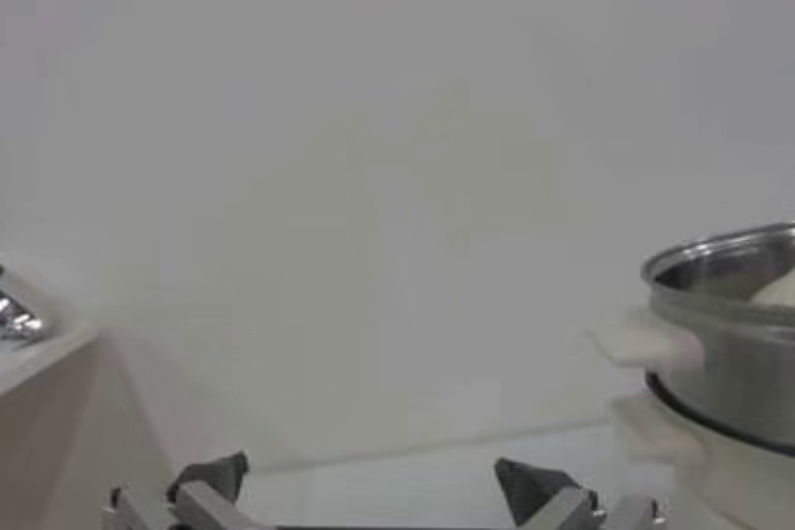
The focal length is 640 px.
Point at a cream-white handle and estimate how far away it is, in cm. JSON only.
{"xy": [641, 343], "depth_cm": 36.5}
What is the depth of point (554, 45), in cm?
63.2
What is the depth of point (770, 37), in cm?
62.3
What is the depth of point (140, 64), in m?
0.647
